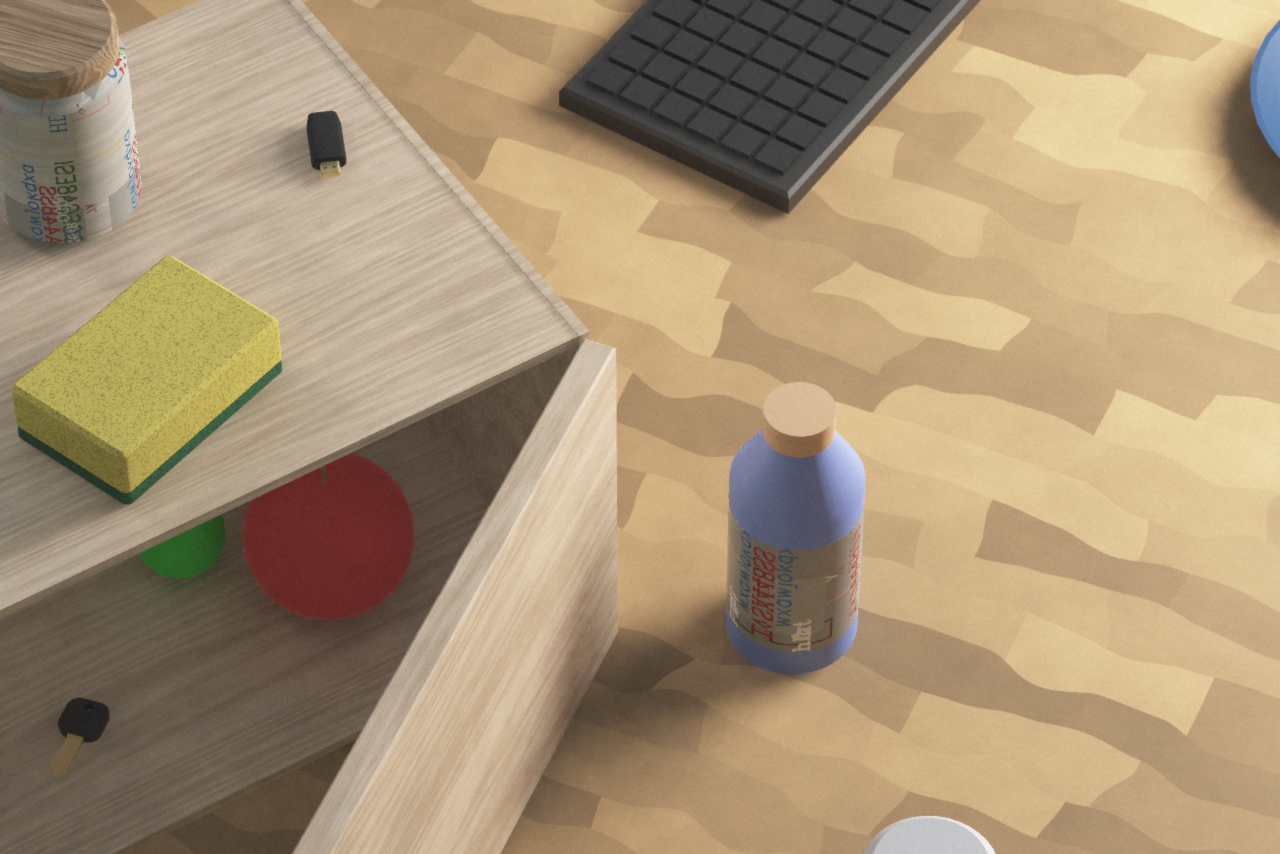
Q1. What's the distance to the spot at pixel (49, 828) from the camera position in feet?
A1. 6.3 feet

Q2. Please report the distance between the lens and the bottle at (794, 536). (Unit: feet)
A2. 6.3 feet

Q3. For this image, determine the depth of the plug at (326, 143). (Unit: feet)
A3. 6.3 feet

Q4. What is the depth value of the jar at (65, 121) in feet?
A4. 6.0 feet

